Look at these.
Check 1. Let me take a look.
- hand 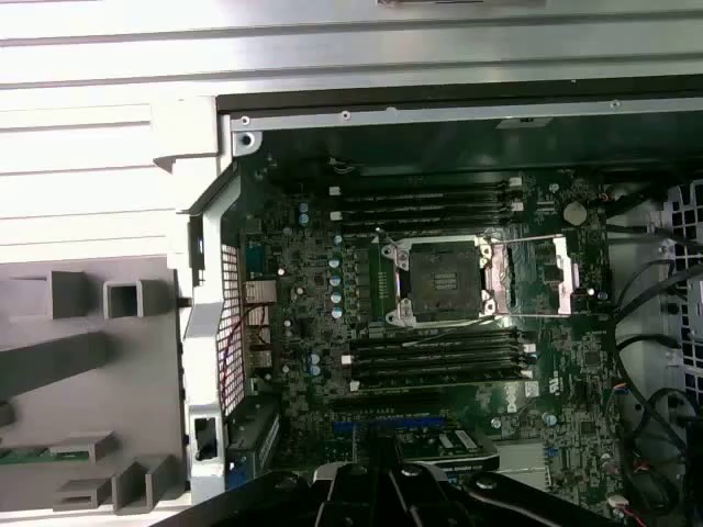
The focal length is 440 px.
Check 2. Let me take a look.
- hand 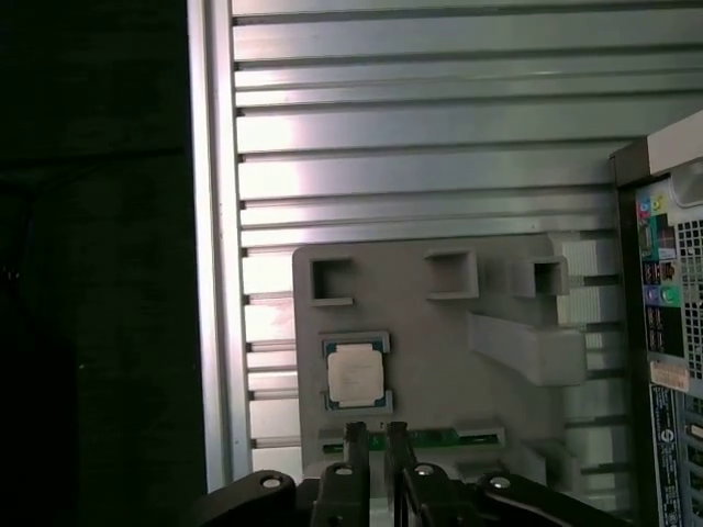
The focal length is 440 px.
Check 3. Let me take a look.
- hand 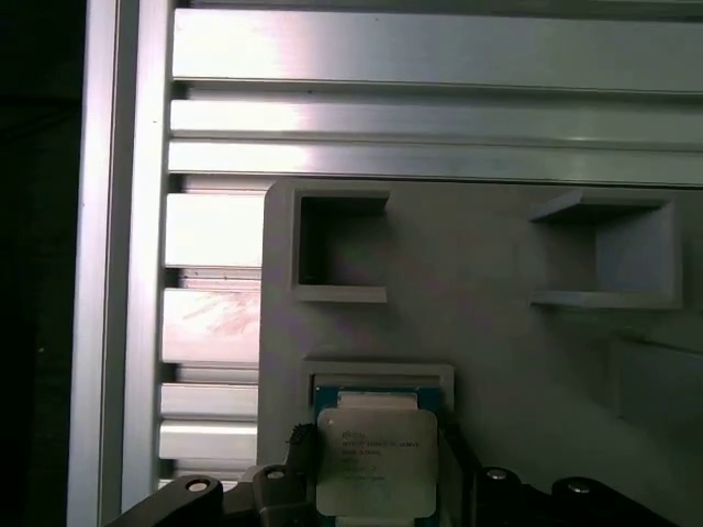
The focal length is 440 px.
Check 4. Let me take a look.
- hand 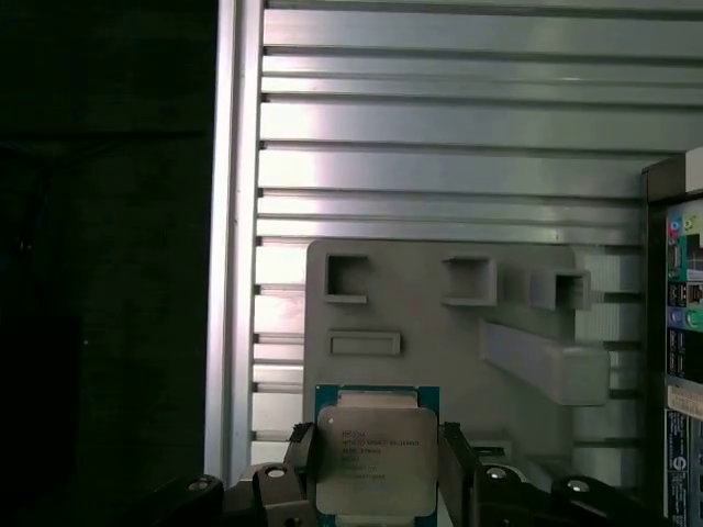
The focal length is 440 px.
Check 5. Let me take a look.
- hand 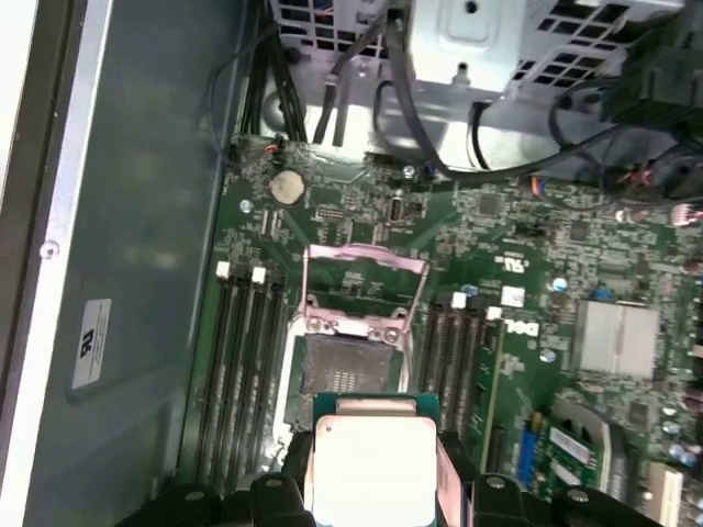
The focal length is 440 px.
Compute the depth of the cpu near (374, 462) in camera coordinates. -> Roughly 0.149 m.
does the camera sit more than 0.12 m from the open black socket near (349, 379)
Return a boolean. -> true
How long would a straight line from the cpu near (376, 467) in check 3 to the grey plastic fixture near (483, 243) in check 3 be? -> Looks like 0.094 m.
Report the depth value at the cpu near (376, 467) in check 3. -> The cpu near (376, 467) in check 3 sits about 0.151 m away.
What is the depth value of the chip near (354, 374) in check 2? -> Depth: 0.340 m.
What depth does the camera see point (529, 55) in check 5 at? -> 0.248 m, roughly.
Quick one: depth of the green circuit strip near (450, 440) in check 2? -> It's 0.335 m away.
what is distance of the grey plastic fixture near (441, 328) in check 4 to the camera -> Maybe 0.348 m.
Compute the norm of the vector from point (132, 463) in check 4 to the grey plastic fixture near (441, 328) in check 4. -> My estimate is 1.153 m.
